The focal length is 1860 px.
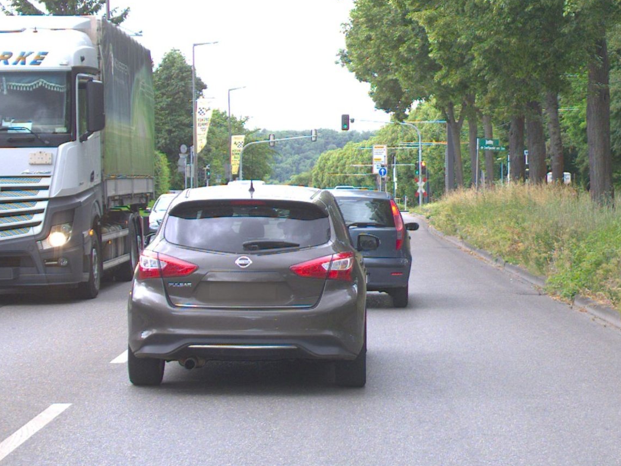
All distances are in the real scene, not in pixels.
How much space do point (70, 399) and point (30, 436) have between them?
195cm

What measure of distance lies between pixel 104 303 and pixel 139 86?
570 cm

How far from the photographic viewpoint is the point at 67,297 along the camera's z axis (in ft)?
85.1

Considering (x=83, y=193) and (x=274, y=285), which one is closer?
(x=274, y=285)

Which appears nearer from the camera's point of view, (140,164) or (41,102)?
(41,102)

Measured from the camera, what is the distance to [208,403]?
510 inches

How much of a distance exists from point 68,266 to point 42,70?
2.65 m

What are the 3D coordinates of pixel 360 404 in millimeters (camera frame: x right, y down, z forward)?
(349, 1197, 13071)

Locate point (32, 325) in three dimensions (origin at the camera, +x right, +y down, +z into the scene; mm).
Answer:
(-3079, 1019, 20774)

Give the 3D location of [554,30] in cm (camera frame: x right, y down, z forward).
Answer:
(543, -447, 4122)

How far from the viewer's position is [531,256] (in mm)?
35208

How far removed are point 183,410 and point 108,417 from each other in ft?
2.64

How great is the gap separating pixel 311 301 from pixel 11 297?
547 inches

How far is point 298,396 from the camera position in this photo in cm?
1357

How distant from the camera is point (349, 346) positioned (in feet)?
42.9

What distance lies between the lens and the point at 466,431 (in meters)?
11.8

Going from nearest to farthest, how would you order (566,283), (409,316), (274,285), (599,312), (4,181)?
(274,285) → (409,316) → (599,312) → (4,181) → (566,283)

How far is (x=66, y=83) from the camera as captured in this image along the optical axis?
2524cm

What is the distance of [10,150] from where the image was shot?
25.0m

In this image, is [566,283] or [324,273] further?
[566,283]

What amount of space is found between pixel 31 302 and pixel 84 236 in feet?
4.80

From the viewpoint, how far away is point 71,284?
25814 millimetres

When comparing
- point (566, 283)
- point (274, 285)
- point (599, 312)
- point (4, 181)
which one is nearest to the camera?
point (274, 285)
